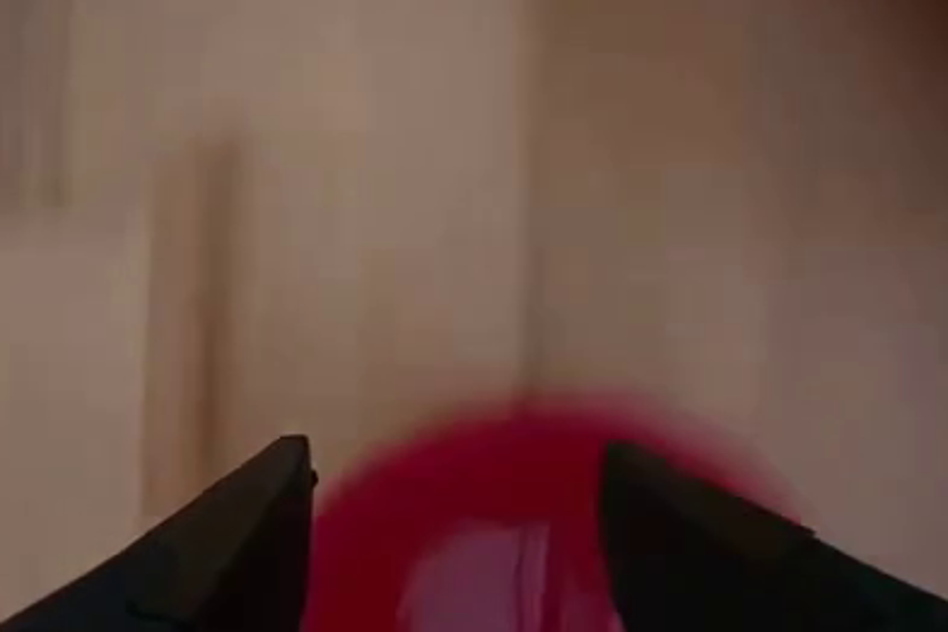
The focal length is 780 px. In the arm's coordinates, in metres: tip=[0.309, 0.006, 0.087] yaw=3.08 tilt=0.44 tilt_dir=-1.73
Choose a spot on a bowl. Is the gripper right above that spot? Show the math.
Bowl: at (495, 587)
Where the gripper would land: (426, 448)
Offset right in the image: about 0.015 m
Offset up in the image: about -0.033 m
Image right, in the arm's axes = (cos(yaw), sin(yaw)) = (cos(3.08), sin(3.08)) = (-0.998, 0.062)
Image up, in the arm's axes = (-sin(yaw), cos(yaw)) = (-0.062, -0.998)
Move = offset right * image right + offset up * image up = 0.015 * (-0.998, 0.062) + (-0.033) * (-0.062, -0.998) = (-0.013, 0.034) m
Target = tip + move = (0.309, 0.006) + (-0.013, 0.034) = (0.296, 0.040) m
Length of the move = sqrt((-0.013)^2 + 0.034^2) = 0.036 m
Lined up (within 0.02 m)? 0.036 >= 0.02, so no
